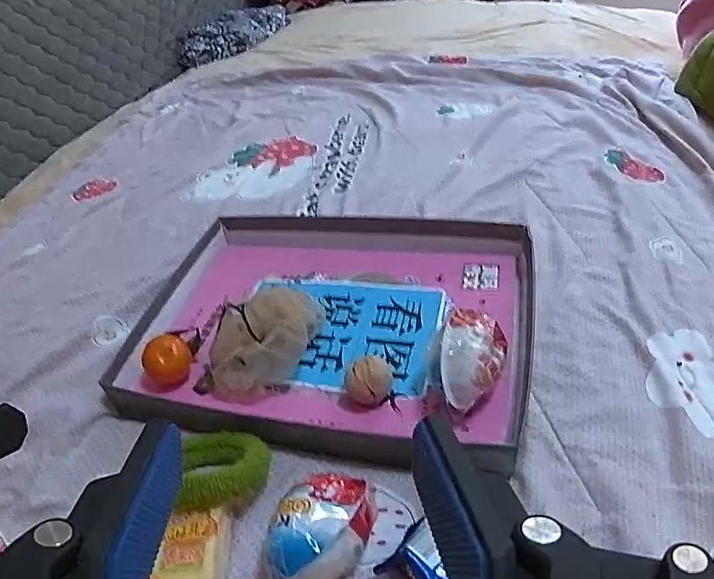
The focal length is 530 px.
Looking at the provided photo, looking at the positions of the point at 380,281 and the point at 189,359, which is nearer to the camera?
the point at 189,359

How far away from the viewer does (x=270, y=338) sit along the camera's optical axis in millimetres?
369

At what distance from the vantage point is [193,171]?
2.180 feet

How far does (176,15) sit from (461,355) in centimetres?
135.9

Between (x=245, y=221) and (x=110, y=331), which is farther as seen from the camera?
(x=245, y=221)

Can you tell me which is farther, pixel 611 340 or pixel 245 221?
pixel 245 221

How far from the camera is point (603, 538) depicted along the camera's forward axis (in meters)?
0.25

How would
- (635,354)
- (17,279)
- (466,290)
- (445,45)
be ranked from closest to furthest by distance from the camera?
(635,354), (466,290), (17,279), (445,45)

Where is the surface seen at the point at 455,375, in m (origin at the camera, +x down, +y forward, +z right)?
(0.052, 0.315, 0.060)

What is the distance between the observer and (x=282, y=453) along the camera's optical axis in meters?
0.33

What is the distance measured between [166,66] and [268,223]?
982mm

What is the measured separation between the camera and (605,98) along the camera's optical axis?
26.99 inches

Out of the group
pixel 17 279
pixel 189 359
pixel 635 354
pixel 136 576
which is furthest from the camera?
pixel 17 279

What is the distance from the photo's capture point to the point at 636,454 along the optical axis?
28.7 cm

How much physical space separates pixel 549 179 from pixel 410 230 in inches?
7.40

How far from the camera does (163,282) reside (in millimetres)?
485

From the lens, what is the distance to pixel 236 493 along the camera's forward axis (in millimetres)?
277

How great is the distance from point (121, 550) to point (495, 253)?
1.386ft

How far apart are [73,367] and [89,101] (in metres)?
0.84

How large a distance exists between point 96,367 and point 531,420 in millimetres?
344

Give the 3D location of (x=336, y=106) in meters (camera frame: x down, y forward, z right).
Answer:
(-0.279, 0.773, -0.028)

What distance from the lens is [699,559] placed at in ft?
0.22

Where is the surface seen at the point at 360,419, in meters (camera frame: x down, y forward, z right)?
(0.086, 0.346, 0.003)
